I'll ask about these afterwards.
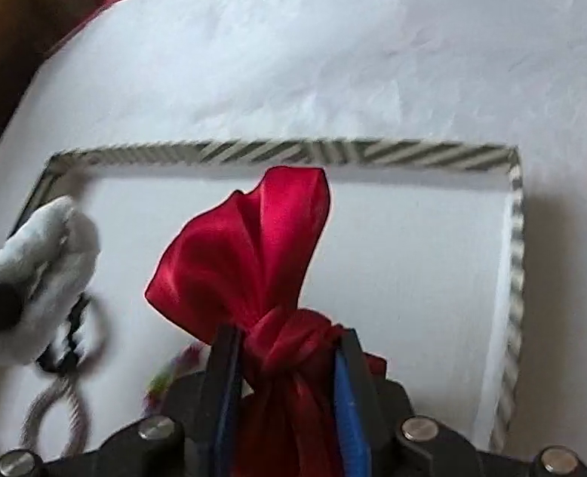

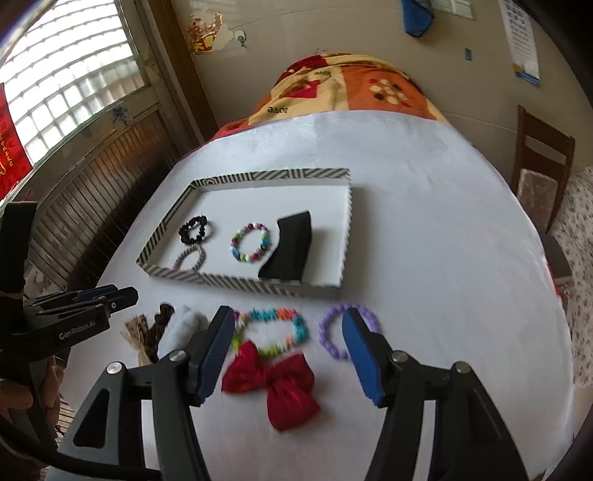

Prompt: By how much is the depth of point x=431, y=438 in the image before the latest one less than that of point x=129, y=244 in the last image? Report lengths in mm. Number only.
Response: 349

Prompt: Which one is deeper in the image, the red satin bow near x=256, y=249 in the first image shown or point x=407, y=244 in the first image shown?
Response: point x=407, y=244 in the first image shown

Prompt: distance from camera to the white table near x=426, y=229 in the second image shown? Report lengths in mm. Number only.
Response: 287

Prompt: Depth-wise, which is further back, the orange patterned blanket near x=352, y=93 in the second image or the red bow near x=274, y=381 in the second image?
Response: orange patterned blanket

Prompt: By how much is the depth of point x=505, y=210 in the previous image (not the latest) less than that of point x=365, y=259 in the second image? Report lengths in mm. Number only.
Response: 66

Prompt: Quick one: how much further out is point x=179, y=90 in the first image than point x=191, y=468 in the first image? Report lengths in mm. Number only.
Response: 268

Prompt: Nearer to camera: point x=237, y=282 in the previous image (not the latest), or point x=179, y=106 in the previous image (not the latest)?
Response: point x=237, y=282 in the previous image (not the latest)

